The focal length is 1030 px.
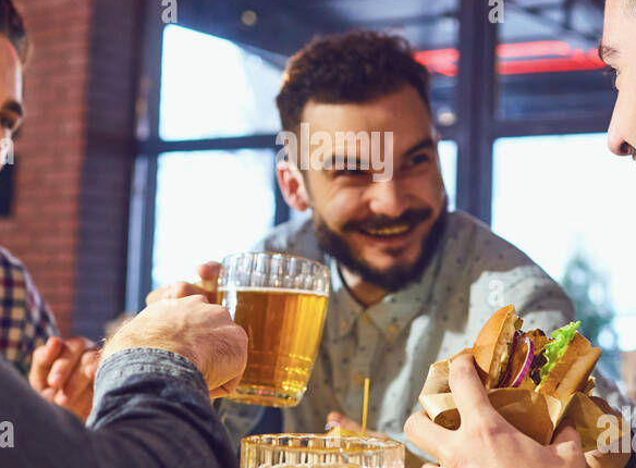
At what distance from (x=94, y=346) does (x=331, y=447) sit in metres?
0.80

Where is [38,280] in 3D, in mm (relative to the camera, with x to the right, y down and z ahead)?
(-1636, 270, 6054)

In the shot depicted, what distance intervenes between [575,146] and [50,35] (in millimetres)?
3164

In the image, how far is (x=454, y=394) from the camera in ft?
3.57

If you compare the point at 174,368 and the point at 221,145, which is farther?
the point at 221,145

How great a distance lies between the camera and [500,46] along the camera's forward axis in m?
5.31

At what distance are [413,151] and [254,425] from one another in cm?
68

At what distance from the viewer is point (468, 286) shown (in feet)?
7.44

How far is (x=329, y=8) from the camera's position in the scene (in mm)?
6941

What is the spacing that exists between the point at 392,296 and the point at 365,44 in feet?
1.98

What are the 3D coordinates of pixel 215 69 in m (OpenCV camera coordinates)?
(-0.64, -1.03, 6.38)

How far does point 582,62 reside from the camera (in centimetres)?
684

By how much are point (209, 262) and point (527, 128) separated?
3823mm

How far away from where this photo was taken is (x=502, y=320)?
3.67 feet

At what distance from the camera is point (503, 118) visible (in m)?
5.22

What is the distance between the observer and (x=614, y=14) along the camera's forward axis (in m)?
1.38

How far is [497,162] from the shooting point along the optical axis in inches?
206

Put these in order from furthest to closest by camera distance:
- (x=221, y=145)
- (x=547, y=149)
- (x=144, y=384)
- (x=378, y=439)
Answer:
(x=221, y=145) → (x=547, y=149) → (x=378, y=439) → (x=144, y=384)

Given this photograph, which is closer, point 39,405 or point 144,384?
point 39,405

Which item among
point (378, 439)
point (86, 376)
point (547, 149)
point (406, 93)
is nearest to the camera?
point (378, 439)

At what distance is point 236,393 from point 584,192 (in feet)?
13.2

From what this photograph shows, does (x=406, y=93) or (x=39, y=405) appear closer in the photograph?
(x=39, y=405)

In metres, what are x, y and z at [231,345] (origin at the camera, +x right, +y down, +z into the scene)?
(-0.09, 0.11, 1.03)
